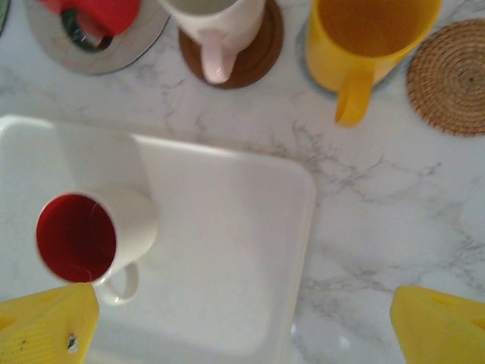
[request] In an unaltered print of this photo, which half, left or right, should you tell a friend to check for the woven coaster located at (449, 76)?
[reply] Right.
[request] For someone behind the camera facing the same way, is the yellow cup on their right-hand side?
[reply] Yes.
